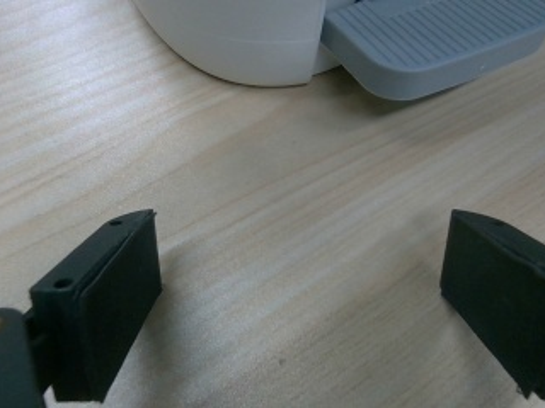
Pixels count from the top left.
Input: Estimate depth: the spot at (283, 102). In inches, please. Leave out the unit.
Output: 5.8
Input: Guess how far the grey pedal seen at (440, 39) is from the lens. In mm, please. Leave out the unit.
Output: 111
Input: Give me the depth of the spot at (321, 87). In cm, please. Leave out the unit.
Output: 15.0
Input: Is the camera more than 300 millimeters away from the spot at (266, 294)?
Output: nope
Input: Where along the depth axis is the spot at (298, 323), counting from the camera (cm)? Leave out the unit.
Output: 10.7
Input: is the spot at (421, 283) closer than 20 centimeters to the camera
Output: yep
